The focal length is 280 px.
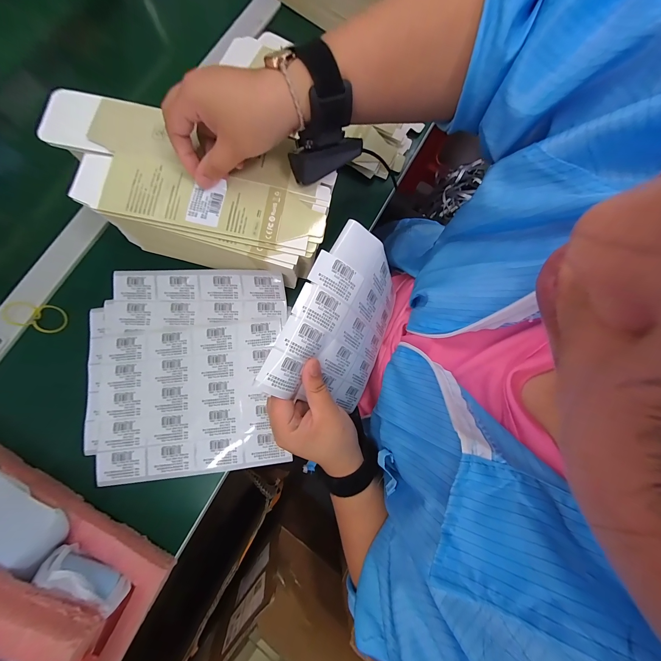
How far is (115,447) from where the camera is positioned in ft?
1.004

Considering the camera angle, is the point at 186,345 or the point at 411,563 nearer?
the point at 411,563

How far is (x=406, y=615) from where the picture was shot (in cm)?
19.7

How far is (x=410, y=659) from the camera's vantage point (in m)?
0.187

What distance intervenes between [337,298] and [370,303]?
0.050 meters

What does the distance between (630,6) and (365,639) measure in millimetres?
525

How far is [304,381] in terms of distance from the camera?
24.6cm

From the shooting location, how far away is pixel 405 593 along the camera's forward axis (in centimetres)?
20.0

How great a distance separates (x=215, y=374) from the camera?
32.5 cm

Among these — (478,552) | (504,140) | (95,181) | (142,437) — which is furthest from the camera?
(142,437)

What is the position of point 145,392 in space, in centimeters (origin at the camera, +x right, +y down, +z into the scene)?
(-21.2, 7.1, 31.8)

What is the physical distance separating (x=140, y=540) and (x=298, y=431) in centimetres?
21.3

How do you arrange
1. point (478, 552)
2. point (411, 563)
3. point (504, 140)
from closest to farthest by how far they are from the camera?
point (478, 552), point (411, 563), point (504, 140)

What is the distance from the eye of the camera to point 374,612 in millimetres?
247

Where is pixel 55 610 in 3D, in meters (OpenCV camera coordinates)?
(-0.201, 0.204, 0.202)

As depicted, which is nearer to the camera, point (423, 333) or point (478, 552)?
point (478, 552)

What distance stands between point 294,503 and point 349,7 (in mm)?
1009

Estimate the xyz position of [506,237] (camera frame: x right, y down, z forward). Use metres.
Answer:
(0.151, -0.080, 0.238)

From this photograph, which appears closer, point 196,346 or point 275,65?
point 275,65

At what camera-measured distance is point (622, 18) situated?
16.8cm

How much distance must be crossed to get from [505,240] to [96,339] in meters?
0.449

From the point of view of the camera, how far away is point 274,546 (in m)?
0.629

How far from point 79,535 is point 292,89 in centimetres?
43.0
